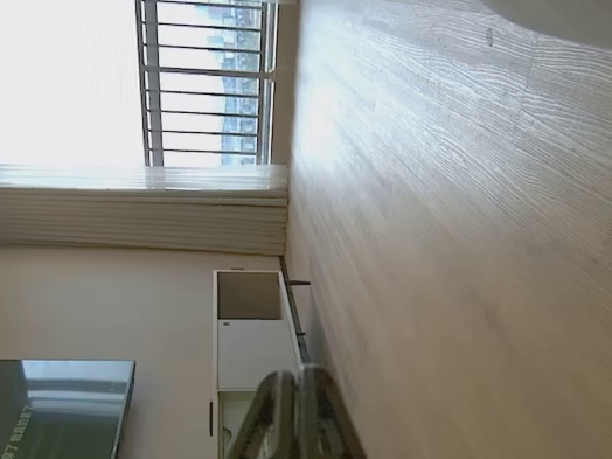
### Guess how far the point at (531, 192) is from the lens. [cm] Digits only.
91

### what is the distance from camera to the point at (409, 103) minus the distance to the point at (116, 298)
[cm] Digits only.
-160

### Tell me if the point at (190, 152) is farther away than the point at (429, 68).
Yes.

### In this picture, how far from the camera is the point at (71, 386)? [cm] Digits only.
231

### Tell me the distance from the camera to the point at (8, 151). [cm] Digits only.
359

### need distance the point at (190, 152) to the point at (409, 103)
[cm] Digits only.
248

